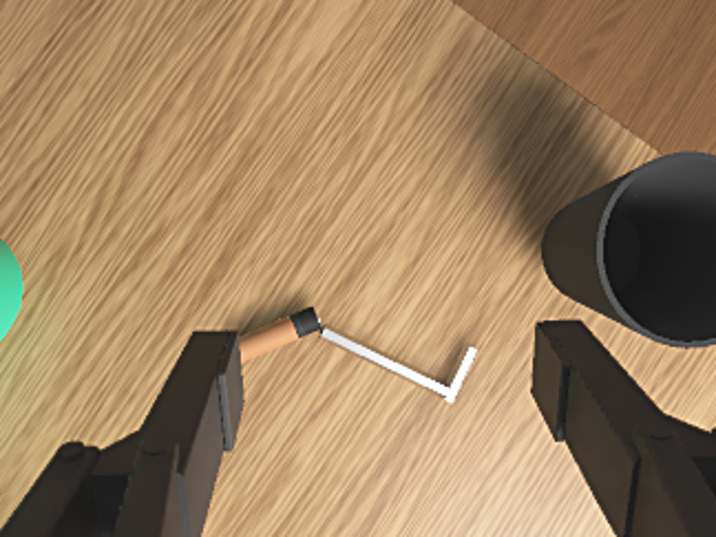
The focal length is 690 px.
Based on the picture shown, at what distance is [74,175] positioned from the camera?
0.39 meters

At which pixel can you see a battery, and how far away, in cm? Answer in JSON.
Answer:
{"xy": [279, 334], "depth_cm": 38.7}

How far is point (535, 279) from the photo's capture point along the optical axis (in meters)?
0.42

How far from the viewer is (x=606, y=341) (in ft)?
1.40

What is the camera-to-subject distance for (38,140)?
1.253 feet

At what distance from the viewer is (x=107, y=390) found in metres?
0.39

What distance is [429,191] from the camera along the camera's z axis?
1.346 ft

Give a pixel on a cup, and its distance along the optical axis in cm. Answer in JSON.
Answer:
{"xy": [670, 250], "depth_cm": 39.8}

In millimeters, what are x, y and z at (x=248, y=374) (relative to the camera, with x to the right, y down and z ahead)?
(-63, 61, 399)

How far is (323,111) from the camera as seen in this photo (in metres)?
0.40

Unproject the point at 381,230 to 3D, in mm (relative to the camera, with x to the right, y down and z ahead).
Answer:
(13, -22, 407)

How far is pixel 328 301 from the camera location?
1.325ft

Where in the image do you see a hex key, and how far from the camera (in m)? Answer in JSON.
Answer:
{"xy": [401, 367], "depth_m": 0.402}
